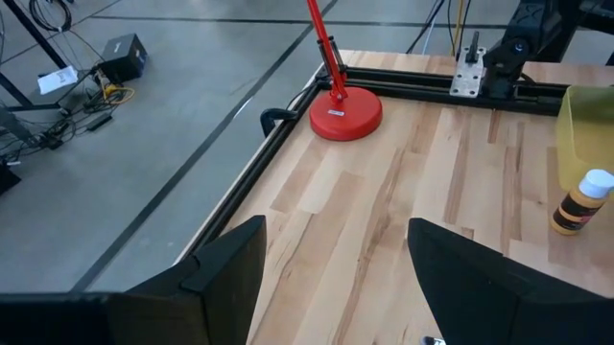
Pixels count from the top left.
The side offset from the fingertips to the bottle works out to 0.31 metres to the right.
Looking through the camera, the bottle is about 0.36 metres away.
